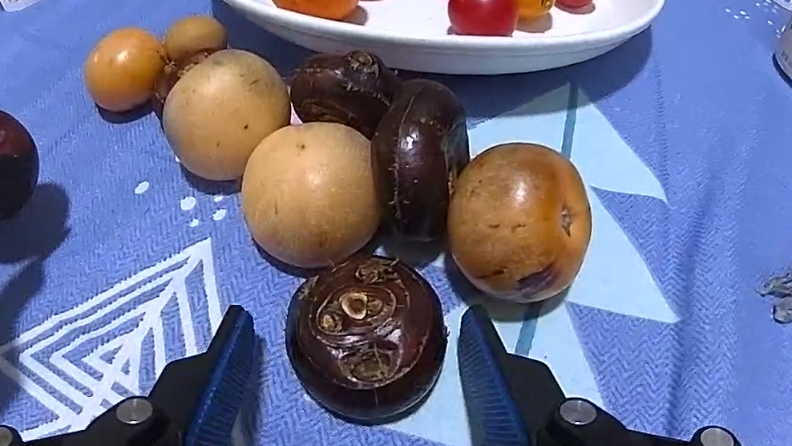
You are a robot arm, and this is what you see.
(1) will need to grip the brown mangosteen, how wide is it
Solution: Roughly 3.8 cm
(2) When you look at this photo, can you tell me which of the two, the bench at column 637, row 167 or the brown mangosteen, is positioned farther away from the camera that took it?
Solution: The bench
